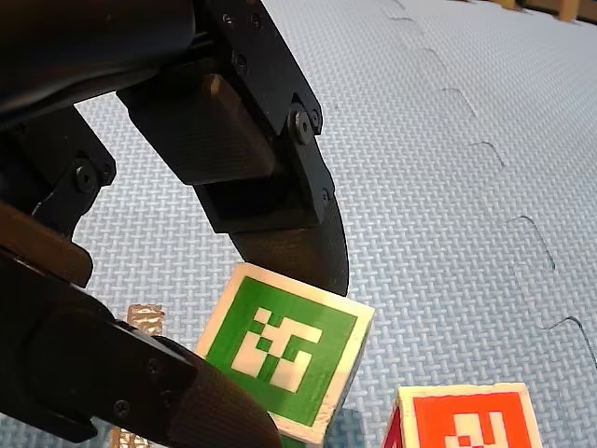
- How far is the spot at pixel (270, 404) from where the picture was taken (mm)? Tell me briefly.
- From the lens, the spot at pixel (270, 404) is about 130 mm away.
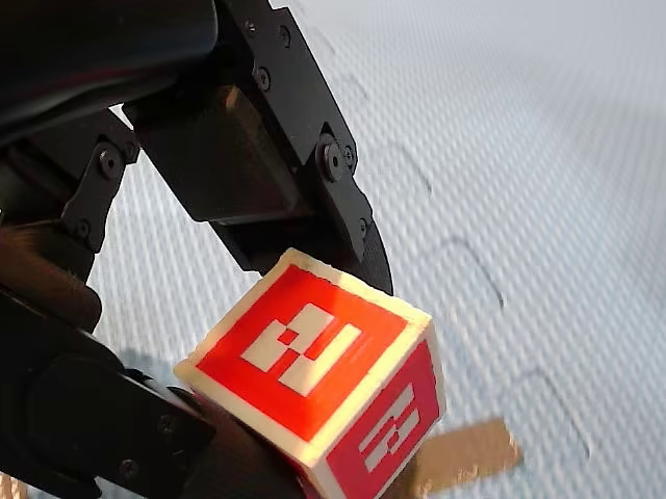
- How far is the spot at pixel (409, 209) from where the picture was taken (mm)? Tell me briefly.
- From the lens, the spot at pixel (409, 209) is about 236 mm away.
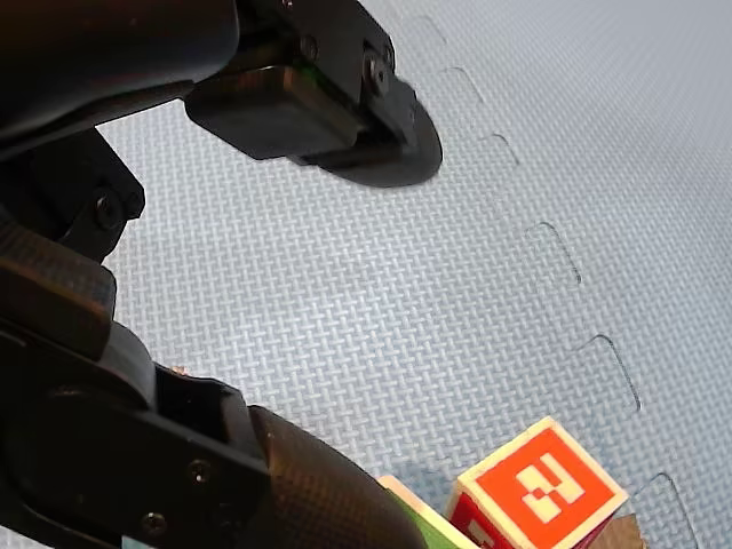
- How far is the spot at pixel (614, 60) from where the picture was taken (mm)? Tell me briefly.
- From the lens, the spot at pixel (614, 60) is about 386 mm away.
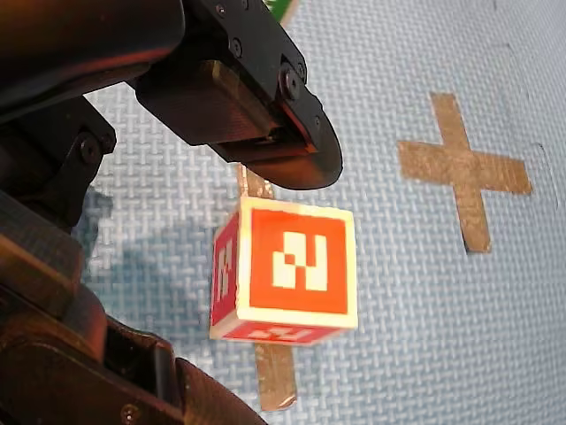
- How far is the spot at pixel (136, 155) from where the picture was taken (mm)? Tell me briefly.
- From the lens, the spot at pixel (136, 155) is about 196 mm away.
